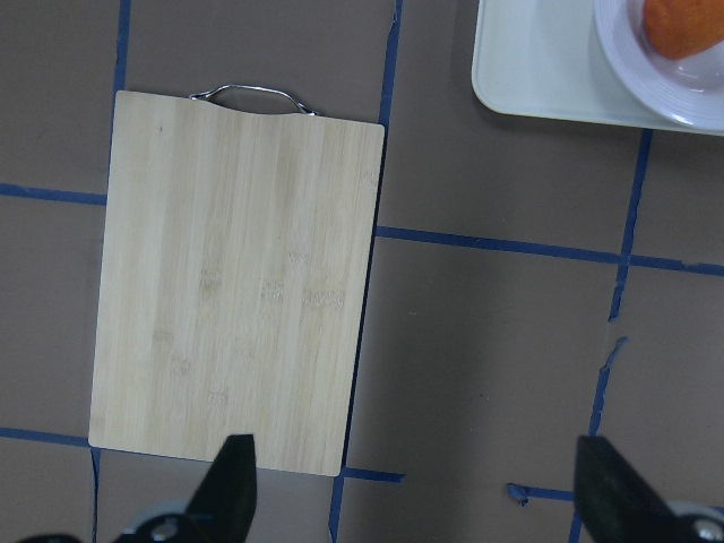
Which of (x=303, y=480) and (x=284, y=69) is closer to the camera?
(x=284, y=69)

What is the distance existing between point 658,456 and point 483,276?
248 millimetres

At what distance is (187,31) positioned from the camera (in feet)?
1.533

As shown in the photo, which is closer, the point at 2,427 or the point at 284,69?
the point at 284,69

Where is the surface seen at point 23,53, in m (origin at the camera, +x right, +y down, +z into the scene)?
(-0.311, -0.196, 0.470)

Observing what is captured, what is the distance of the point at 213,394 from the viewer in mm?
496

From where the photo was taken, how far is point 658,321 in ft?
1.615

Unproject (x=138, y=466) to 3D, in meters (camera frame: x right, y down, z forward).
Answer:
(-0.225, 0.193, 0.514)

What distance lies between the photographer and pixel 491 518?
520 millimetres

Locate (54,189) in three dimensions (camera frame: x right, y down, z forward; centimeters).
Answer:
(-28.9, -7.5, 48.4)

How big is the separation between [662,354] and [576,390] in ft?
0.286

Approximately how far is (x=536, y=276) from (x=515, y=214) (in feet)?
0.203

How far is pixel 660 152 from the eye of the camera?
48.0 centimetres

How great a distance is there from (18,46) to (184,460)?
41.5cm

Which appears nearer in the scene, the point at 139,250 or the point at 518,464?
the point at 139,250

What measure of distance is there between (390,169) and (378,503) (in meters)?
0.327

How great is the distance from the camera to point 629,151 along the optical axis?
47.9 centimetres

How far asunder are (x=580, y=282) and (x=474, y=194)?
13.0 centimetres

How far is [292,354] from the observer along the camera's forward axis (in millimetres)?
491

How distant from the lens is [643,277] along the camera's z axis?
1.602 feet

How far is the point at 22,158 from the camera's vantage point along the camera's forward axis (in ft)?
1.577
